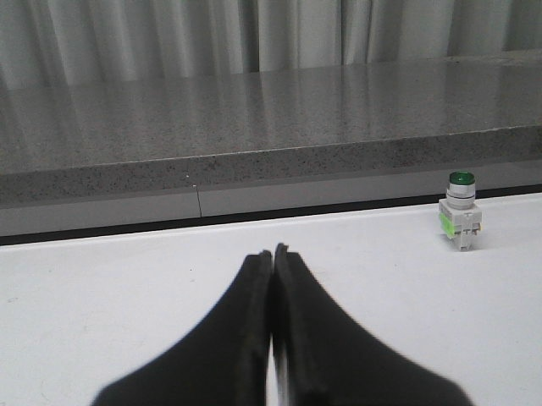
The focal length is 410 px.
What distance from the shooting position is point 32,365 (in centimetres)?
34.5

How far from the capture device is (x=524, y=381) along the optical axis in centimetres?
29.8

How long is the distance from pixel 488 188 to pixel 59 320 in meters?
0.531

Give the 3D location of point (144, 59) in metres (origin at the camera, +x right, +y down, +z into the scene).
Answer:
(-0.337, -0.330, 1.106)

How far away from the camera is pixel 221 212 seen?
54.9 centimetres

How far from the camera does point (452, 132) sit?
20.17 inches

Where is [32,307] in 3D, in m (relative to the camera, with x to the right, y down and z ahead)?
(-0.237, 0.122, 0.415)

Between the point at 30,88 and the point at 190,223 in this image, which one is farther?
the point at 30,88

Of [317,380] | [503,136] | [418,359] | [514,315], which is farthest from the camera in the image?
[503,136]

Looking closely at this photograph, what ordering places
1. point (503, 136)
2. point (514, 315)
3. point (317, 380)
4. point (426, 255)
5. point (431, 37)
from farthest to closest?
point (431, 37), point (503, 136), point (426, 255), point (514, 315), point (317, 380)

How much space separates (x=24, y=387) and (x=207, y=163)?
11.08 inches

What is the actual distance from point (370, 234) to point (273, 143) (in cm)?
16.4

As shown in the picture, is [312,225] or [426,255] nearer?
[426,255]

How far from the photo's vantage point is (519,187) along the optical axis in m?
0.561

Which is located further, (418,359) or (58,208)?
(58,208)

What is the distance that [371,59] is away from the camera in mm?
1111

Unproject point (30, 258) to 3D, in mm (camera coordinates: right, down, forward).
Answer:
(-289, 89, 501)

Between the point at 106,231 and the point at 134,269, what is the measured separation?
0.111 metres

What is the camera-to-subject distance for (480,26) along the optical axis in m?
1.163

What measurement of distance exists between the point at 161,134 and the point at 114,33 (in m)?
0.599

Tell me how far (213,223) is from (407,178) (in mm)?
264

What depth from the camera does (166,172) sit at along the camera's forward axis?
0.506 meters

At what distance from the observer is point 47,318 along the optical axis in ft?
1.309
